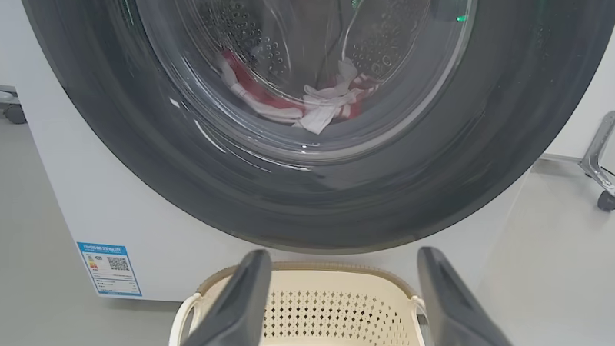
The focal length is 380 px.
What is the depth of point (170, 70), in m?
0.358
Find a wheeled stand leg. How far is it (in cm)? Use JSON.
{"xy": [612, 195], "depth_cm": 91.8}
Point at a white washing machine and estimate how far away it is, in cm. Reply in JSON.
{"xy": [301, 84], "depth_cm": 42.2}
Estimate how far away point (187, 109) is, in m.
0.370
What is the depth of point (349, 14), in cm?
38.1
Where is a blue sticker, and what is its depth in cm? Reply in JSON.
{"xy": [107, 257], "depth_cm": 47.6}
